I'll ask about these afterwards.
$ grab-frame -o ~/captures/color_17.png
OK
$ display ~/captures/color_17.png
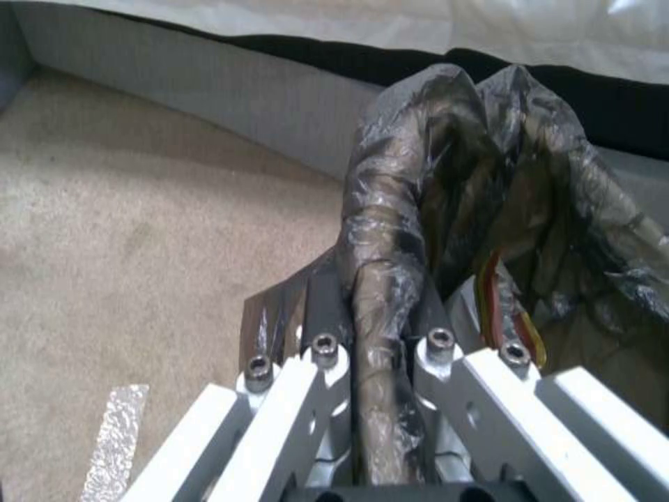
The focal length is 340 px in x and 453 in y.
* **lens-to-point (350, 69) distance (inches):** 23.5
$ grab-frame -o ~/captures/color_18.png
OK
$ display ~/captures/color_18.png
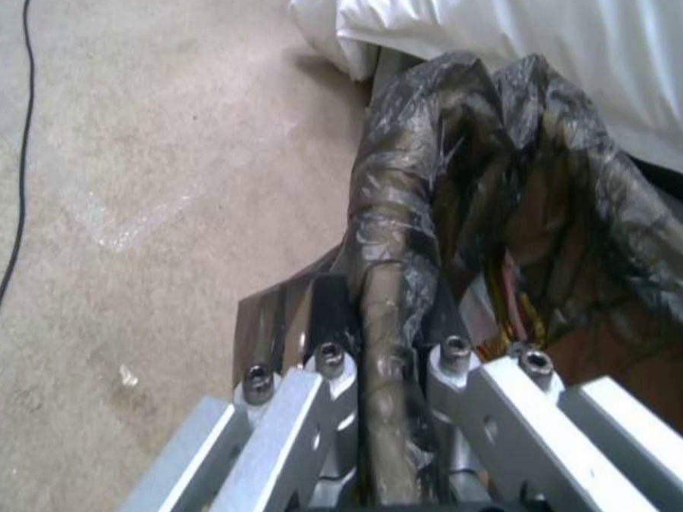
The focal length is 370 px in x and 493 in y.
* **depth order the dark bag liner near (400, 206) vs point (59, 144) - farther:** point (59, 144)
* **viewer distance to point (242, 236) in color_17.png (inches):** 24.5
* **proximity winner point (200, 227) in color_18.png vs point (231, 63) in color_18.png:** point (200, 227) in color_18.png
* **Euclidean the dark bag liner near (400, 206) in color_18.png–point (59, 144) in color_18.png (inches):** 29.0
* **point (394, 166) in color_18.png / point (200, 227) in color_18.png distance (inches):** 21.8
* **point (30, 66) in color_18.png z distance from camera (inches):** 28.4
